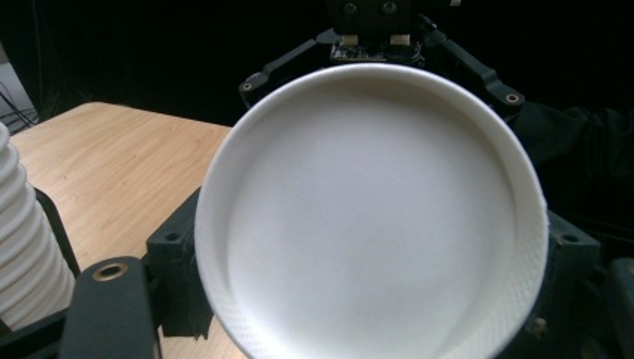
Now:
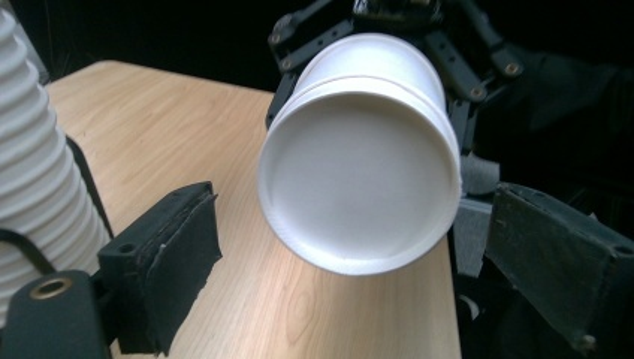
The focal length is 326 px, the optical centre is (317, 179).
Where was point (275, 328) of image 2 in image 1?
out of view
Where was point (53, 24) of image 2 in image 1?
[44, 64]
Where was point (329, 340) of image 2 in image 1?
out of view
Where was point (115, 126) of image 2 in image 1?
[98, 168]
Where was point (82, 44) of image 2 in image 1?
[73, 82]
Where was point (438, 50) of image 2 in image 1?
hidden
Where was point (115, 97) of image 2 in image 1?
[100, 139]
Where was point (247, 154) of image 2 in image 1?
hidden
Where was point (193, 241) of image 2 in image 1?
on the gripper
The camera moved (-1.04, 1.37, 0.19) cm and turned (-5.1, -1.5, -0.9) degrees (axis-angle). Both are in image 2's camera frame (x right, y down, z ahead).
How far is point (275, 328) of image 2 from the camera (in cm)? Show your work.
In image 1: out of view, so can't triangulate
Estimated depth ≈ 25.4 cm
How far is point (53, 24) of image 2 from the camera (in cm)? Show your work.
In image 1: (44, 64)
Lens distortion: small
Without the rotation = (44, 64) rotated by (5.1, 1.5, 0.9) degrees = (51, 29)
Shift in y = 29 − 24 = 5 px, too small to triangulate
Estimated depth ≈ 113.5 cm
